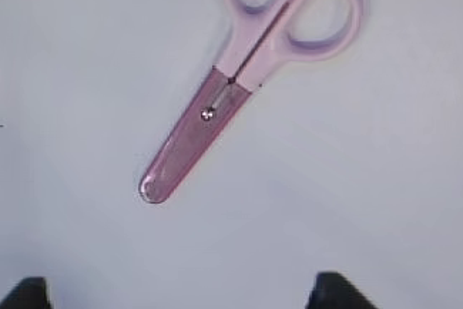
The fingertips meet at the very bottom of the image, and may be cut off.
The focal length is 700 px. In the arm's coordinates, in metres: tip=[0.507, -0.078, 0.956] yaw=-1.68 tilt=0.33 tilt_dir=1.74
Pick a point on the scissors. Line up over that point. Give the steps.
Scissors: pixel (252, 56)
Spot straight below the gripper: (301, 15)
Offset right in the picture ≈ -0.015 m
Offset up in the picture ≈ -0.017 m
Picture right, in the arm's axes = (cos(yaw), sin(yaw)) = (cos(-1.68), sin(-1.68)) = (-0.109, -0.994)
Picture up, in the arm's axes = (-sin(yaw), cos(yaw)) = (0.994, -0.109)
Move = offset right × picture right + offset up × picture up = -0.015 × (-0.109, -0.994) + (-0.017) × (0.994, -0.109) = (-0.015, 0.017) m
Goal = tip + move = (0.507, -0.078) + (-0.015, 0.017) = (0.492, -0.061) m
Distance to move = √((-0.015)² + 0.017²) = 0.023 m
Already lined up (within 0.02 m)? 0.023 ≥ 0.02, so no
